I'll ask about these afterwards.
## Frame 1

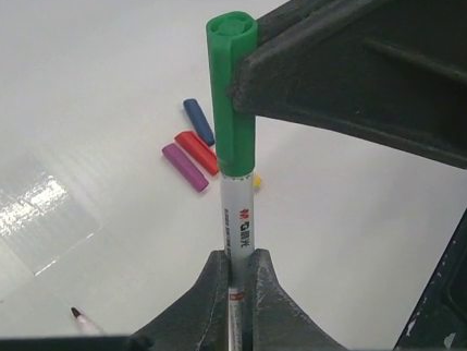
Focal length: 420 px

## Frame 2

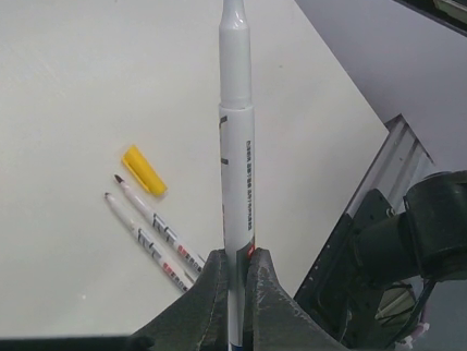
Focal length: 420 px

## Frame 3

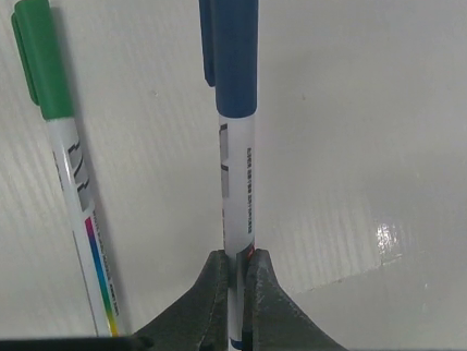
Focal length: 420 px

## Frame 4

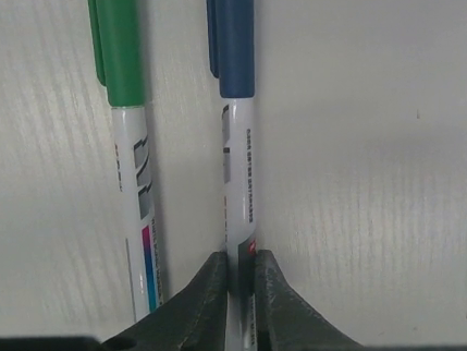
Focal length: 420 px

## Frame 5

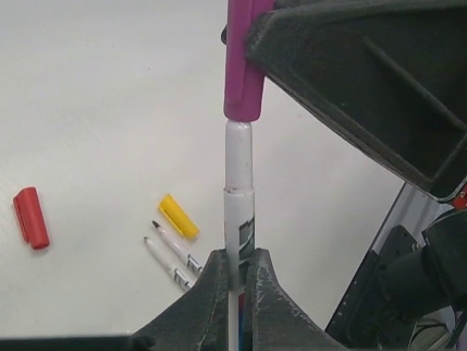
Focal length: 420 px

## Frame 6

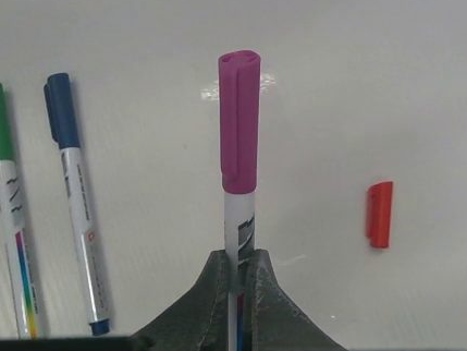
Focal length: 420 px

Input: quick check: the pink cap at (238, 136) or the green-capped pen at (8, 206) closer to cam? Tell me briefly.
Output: Going with the pink cap.
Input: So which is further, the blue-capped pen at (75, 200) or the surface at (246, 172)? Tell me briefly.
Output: The more distant is the blue-capped pen at (75, 200).
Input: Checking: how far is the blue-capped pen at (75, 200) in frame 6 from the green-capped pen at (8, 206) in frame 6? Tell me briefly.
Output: That's roughly 3.2 centimetres.
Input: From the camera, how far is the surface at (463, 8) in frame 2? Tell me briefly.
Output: Somewhere near 11.0 centimetres.
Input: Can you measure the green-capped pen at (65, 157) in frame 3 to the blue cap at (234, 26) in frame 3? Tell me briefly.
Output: Just about 9.3 centimetres.
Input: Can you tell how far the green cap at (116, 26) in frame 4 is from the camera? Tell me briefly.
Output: Around 12.3 centimetres.
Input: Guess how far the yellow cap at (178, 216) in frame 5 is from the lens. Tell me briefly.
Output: Looks like 34.8 centimetres.
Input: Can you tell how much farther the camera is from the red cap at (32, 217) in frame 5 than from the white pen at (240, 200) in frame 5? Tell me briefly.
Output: Approximately 15.2 centimetres.
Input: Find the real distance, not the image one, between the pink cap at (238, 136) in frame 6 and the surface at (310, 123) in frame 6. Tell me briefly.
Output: Straight line: 15.0 centimetres.
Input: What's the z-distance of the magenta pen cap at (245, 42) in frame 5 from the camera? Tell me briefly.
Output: Around 11.0 centimetres.
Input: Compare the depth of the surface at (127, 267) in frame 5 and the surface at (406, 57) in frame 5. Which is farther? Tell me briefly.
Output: Probably the surface at (127, 267) in frame 5.
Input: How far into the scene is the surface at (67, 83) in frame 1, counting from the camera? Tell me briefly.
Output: About 32.5 centimetres from the camera.
